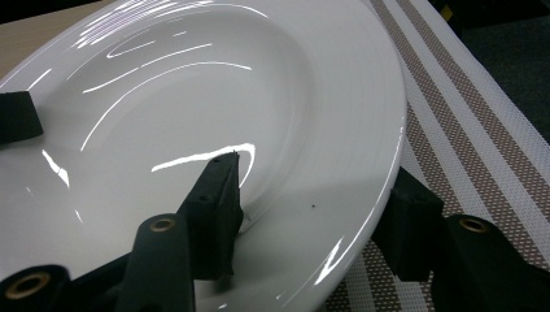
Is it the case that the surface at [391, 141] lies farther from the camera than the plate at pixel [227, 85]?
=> no
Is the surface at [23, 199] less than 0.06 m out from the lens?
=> no
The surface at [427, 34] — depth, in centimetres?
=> 24.3 cm
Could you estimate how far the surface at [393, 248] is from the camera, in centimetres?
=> 7.2 cm
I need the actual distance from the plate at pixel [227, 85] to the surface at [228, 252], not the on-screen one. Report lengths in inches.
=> 4.3 in
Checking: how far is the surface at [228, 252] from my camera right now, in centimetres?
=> 7.3 cm
